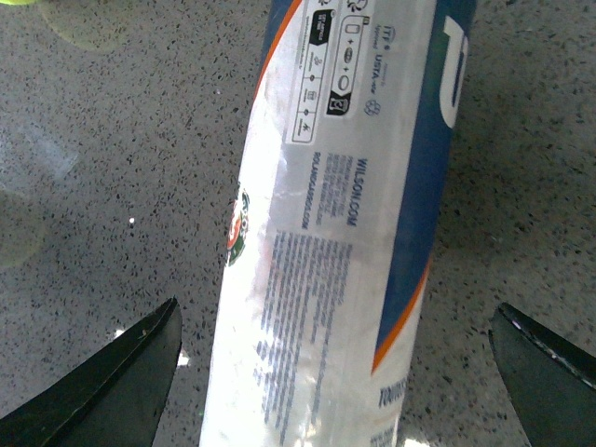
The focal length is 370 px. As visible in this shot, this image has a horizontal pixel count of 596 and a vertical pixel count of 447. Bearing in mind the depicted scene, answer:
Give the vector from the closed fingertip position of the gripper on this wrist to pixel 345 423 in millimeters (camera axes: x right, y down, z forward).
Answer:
(5, 31, 1)

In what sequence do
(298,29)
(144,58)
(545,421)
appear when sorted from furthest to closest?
(144,58), (298,29), (545,421)

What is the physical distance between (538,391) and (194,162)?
0.183 m

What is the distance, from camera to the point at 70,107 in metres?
0.247

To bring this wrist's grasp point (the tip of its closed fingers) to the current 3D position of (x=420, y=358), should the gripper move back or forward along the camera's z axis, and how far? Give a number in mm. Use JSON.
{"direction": "forward", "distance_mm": 60}

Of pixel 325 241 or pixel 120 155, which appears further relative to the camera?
pixel 120 155

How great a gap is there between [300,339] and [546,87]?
14.1 centimetres

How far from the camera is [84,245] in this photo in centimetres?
23.5

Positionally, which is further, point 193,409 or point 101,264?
point 101,264

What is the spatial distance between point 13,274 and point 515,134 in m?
0.320

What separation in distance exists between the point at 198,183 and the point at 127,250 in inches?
2.49

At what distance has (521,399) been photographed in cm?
8.8

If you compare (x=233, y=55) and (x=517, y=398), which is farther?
(x=233, y=55)

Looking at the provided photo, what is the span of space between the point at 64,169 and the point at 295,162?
21.3 centimetres

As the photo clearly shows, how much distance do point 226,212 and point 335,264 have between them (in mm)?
110

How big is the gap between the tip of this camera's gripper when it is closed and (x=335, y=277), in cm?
0.9

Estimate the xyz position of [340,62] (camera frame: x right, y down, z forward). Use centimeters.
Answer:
(1.1, -4.4, 9.8)

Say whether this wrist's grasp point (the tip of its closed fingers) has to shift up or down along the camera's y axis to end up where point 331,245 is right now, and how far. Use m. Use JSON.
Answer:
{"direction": "up", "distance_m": 0.018}

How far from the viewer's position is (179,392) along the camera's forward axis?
0.662 ft

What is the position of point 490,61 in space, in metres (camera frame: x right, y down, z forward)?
(0.082, -0.071, 0.156)

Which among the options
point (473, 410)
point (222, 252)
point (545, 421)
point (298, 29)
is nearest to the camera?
point (545, 421)

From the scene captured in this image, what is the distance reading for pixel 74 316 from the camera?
0.236m

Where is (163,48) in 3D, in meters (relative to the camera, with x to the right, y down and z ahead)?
(-0.081, -0.107, 0.220)

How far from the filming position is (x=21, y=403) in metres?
0.250

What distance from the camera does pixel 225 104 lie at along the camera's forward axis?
20.1 centimetres

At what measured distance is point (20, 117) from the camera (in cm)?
26.7

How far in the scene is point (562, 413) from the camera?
7.6 cm
